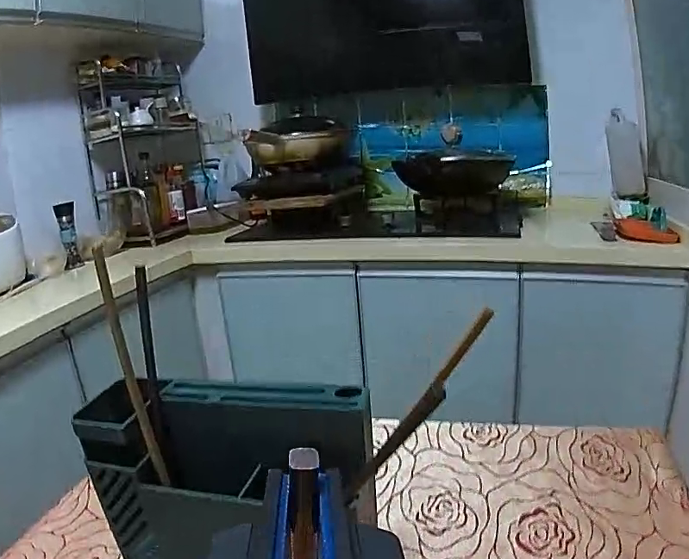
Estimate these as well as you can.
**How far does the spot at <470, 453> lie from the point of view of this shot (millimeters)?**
538 millimeters

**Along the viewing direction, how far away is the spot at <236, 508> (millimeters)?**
317 millimeters

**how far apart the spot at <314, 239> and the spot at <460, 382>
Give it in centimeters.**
47.7 centimeters

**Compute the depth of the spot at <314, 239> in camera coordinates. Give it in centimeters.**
125.8 centimeters

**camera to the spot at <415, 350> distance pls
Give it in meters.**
1.203 meters

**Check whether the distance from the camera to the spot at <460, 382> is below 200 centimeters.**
Yes

